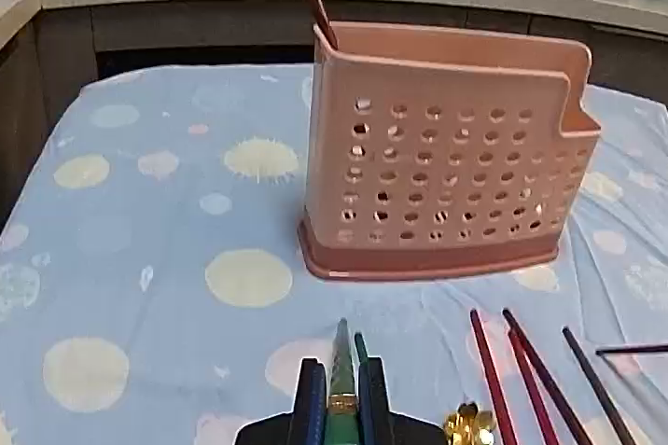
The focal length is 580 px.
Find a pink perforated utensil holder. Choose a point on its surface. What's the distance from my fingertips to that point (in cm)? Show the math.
Where the fingertips would meet: at (339, 375), depth ~ 13.1 cm
Pink perforated utensil holder: at (451, 147), depth ~ 31.3 cm
Ahead = object depth - fingertip depth = 31.3 - 13.1 = 18.2 cm
Right of the fingertips ~ 6.1 cm
Down from the fingertips ~ -7.8 cm
Straight-line distance = sqrt(ahead**2 + right**2 + down**2) = sqrt(18.2**2 + 6.1**2 + (-7.8)**2) = 20.7 cm
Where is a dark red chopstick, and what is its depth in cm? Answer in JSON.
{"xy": [503, 412], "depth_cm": 28.4}
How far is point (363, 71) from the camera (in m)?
0.278
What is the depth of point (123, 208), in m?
0.393
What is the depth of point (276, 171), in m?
0.448
